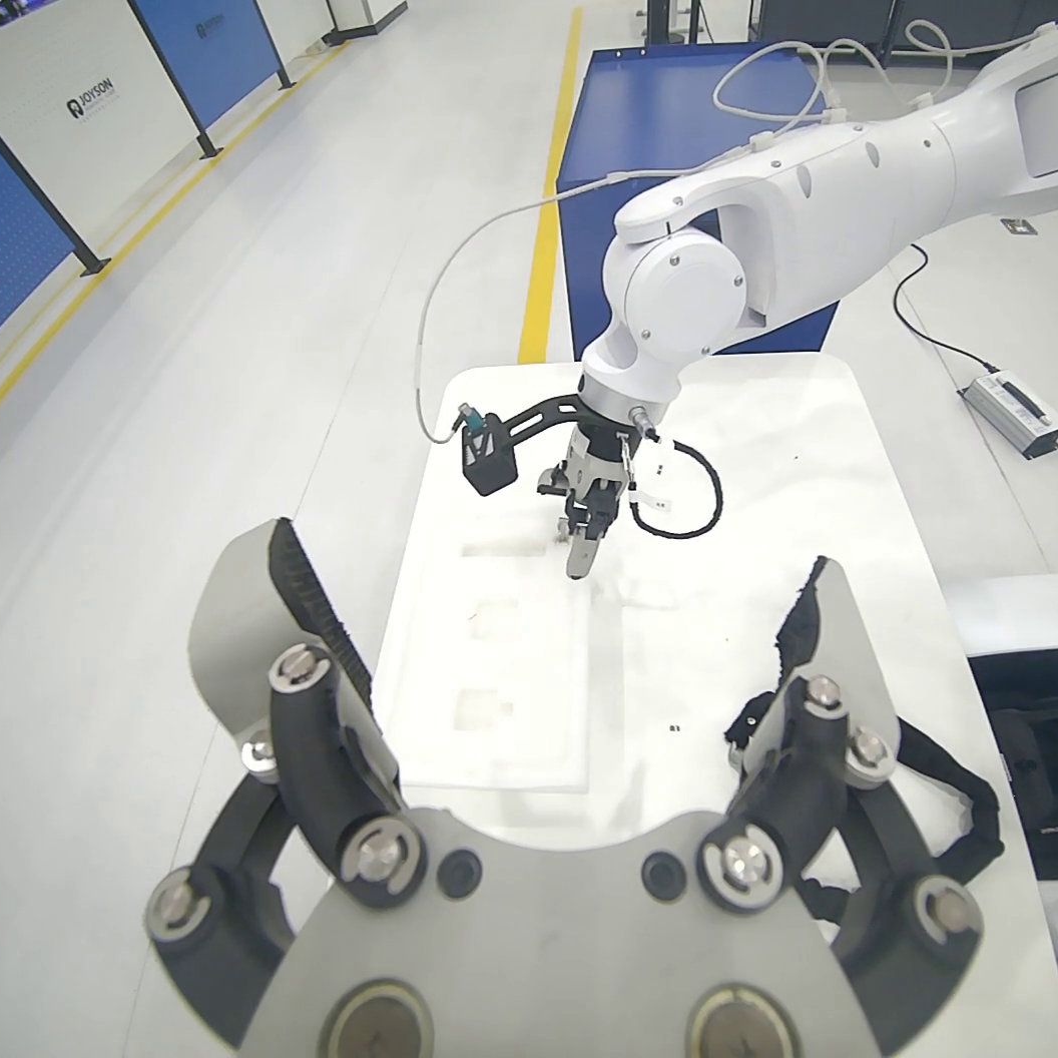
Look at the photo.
Q: Can you estimate how long the power adapter at pixel (1001, 398) is? (in metres)
A: roughly 0.28 metres
Q: Camera-to-power adapter at pixel (1001, 398) range? (in metres)
A: roughly 1.30 metres
